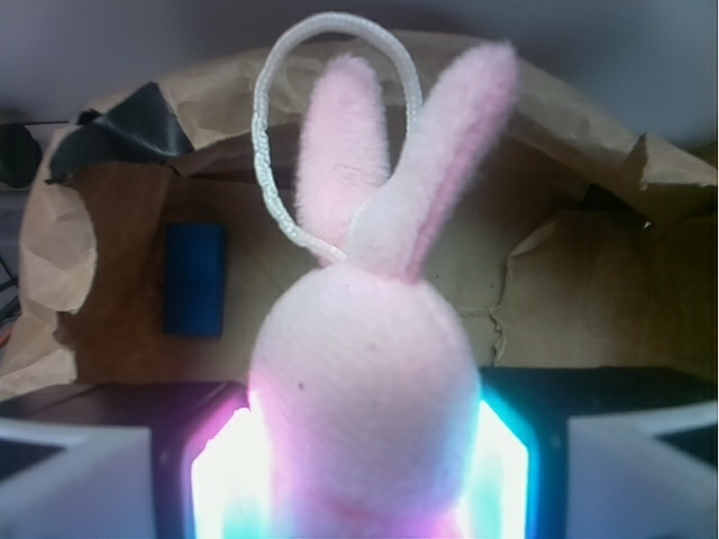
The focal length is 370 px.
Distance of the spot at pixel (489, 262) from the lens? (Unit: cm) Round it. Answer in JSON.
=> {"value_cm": 22}
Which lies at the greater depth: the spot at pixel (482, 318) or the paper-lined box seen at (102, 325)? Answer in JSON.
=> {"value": "spot at pixel (482, 318)"}
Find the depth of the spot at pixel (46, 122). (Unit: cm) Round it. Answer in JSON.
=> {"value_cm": 24}
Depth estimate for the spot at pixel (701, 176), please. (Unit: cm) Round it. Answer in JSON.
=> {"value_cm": 10}
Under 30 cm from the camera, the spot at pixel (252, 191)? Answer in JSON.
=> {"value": true}
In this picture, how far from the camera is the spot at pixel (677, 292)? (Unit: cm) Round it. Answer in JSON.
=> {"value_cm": 16}
